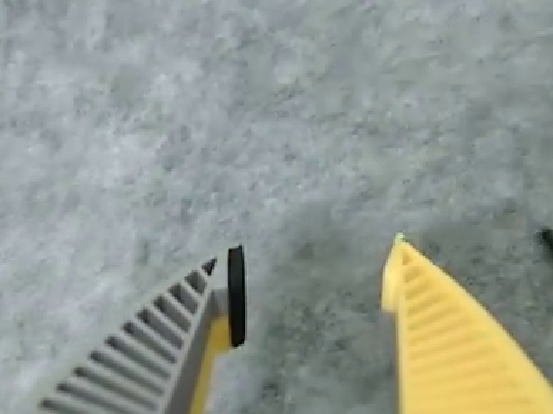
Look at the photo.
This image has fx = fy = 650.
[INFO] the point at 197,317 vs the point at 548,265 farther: the point at 548,265
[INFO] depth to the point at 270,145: 14.2 cm
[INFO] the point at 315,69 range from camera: 14.1 cm
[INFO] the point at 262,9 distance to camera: 14.0 cm
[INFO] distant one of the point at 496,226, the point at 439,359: the point at 496,226
